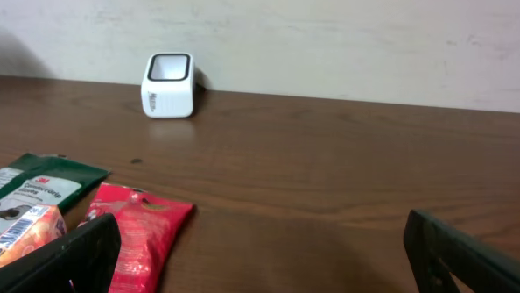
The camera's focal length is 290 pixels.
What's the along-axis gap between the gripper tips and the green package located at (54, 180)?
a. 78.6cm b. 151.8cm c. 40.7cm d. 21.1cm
d

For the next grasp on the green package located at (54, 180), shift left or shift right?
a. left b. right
a

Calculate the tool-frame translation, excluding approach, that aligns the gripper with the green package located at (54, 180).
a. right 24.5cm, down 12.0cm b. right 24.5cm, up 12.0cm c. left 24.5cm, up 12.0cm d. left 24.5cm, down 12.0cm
d

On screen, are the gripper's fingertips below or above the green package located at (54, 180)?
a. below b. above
a

